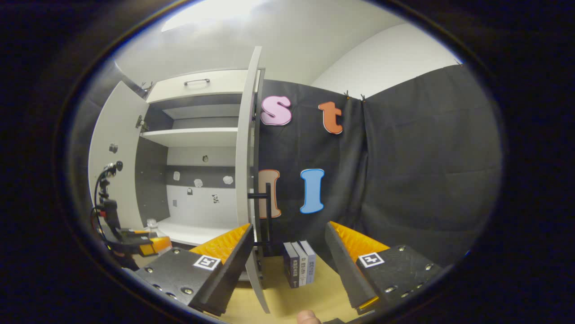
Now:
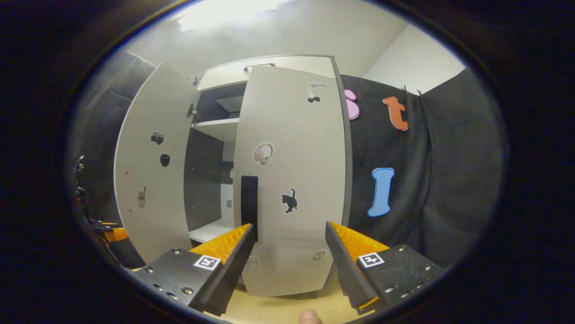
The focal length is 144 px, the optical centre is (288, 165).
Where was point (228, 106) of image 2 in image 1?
[173, 115]
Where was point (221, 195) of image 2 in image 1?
[167, 195]
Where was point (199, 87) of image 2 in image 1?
[147, 100]
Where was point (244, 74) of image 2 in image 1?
[184, 88]
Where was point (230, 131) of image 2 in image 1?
[170, 139]
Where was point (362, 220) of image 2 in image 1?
[295, 217]
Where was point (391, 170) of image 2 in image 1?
[320, 171]
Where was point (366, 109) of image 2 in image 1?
[299, 114]
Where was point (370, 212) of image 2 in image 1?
[302, 209]
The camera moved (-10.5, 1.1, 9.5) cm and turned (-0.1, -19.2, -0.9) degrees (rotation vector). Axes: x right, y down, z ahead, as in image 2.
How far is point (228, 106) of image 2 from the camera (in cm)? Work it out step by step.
Same point in image 1: (173, 115)
Lens distortion: too large to triangulate
Estimated depth ≈ 57.6 cm
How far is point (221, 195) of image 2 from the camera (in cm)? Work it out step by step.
Same point in image 1: (167, 195)
Lens distortion: too large to triangulate
Estimated depth ≈ 65.2 cm
